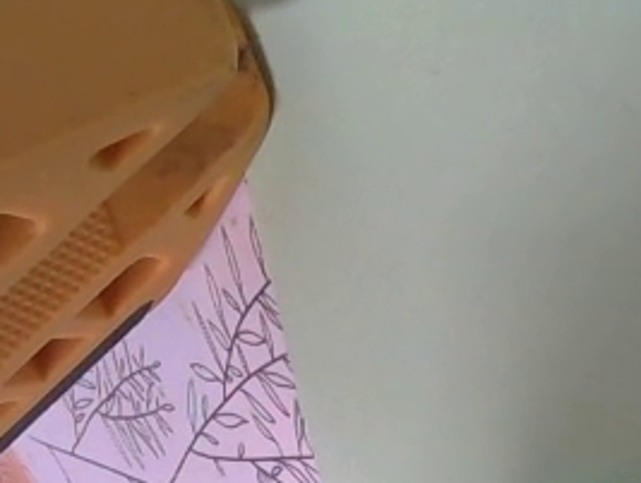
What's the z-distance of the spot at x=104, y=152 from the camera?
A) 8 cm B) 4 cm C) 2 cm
A

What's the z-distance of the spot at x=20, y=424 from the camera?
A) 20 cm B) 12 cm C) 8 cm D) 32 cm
B

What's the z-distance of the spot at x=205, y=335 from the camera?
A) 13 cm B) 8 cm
A

